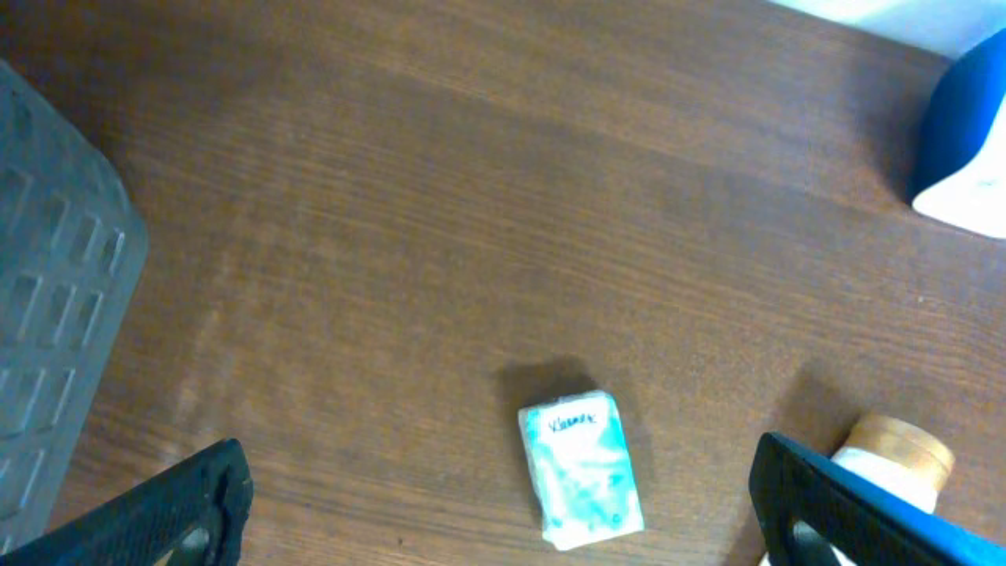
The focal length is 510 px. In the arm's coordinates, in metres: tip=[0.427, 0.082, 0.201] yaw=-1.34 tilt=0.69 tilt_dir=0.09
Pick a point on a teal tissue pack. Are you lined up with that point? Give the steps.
Teal tissue pack: pixel (571, 426)
Spot straight below the gripper: (461, 420)
Error right in the picture ≈ 0.059 m
Error up in the picture ≈ -0.003 m
Picture right, in the arm's axes = (cos(yaw), sin(yaw)) = (cos(-1.34), sin(-1.34)) = (0.229, -0.973)
Picture up, in the arm's axes = (-sin(yaw), cos(yaw)) = (0.973, 0.229)
Move = error right × picture right + error up × picture up = 0.059 × (0.229, -0.973) + (-0.003) × (0.973, 0.229) = (0.011, -0.058) m
Goal = tip + move = (0.427, 0.082) + (0.011, -0.058) = (0.438, 0.024) m
Distance to move = √(0.011² + (-0.058)²) = 0.059 m
Lined up (within 0.02 m)? 0.059 ≥ 0.02, so no
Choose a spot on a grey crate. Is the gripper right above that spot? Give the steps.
Grey crate: pixel (74, 244)
Spot straight below the gripper: (461, 420)
Error right in the picture ≈ -0.172 m
Error up in the picture ≈ 0.074 m
Picture right, in the arm's axes = (cos(yaw), sin(yaw)) = (cos(-1.34), sin(-1.34)) = (0.229, -0.973)
Picture up, in the arm's axes = (-sin(yaw), cos(yaw)) = (0.973, 0.229)
Move = error right × picture right + error up × picture up = -0.172 × (0.229, -0.973) + 0.074 × (0.973, 0.229) = (0.033, 0.184) m
Goal = tip + move = (0.427, 0.082) + (0.033, 0.184) = (0.460, 0.266) m
Distance to move = √(0.033² + 0.184²) = 0.187 m
Lined up (within 0.02 m)? 0.187 ≥ 0.02, so no
